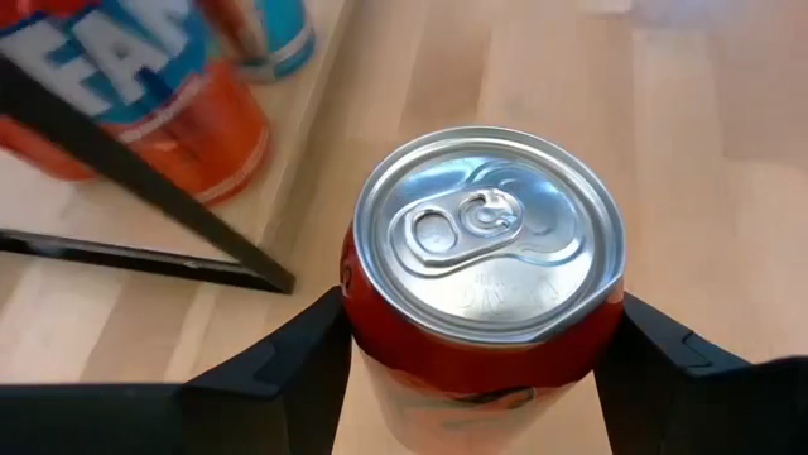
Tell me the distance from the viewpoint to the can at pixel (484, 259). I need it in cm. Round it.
8 centimetres

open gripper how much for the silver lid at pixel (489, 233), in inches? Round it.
2 inches

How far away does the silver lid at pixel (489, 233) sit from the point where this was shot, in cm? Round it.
8 centimetres

